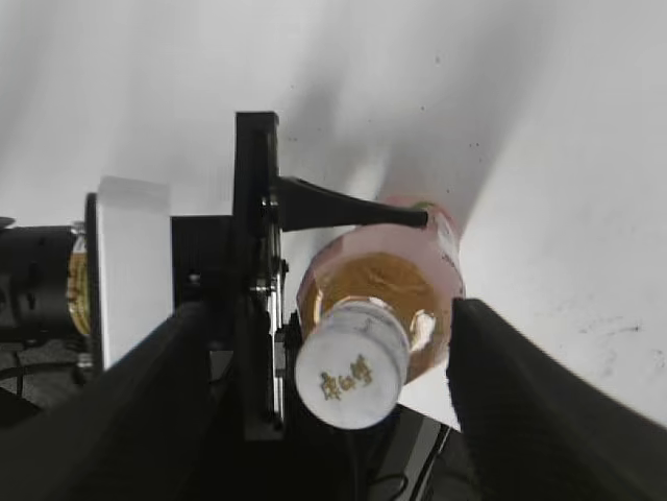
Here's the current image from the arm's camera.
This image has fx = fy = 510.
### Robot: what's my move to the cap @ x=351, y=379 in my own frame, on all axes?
Right 0.5 cm / down 1.7 cm / forward 0.5 cm

